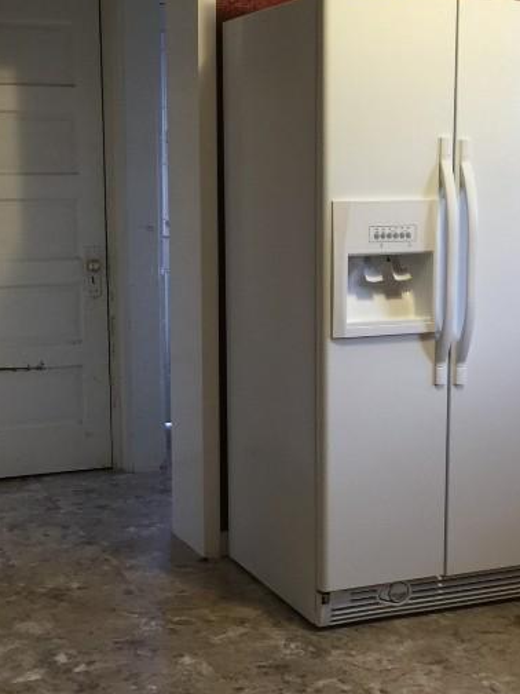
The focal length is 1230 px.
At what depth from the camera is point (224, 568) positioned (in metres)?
4.05

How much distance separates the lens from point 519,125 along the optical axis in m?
3.52

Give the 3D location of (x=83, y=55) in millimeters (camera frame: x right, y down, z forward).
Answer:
(-732, -1204, 5155)

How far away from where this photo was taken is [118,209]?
5.23 metres

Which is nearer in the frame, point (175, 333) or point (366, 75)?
point (366, 75)

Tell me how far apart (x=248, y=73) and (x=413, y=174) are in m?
0.66

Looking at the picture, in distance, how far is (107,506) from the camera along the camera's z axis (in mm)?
4810

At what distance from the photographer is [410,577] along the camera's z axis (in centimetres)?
357

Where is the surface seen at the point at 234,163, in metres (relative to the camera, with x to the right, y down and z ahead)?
(-0.08, -0.58, 3.90)

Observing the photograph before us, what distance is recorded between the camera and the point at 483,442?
3618 mm

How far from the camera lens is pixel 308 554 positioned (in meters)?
3.52

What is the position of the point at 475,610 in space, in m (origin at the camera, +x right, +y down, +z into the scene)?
(0.65, 0.80, 3.68)

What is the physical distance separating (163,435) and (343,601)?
78.7 inches

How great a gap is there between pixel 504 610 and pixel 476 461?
0.47m

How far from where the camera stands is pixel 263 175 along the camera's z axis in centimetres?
369

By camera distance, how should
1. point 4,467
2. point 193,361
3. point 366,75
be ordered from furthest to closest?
point 4,467, point 193,361, point 366,75

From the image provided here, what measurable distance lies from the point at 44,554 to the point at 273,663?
123cm

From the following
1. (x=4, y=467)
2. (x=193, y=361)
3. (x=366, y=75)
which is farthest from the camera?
(x=4, y=467)

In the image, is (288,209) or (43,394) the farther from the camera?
(43,394)

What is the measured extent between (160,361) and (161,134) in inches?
38.8

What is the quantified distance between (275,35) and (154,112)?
175 cm

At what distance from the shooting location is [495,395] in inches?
142

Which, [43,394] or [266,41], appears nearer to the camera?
[266,41]
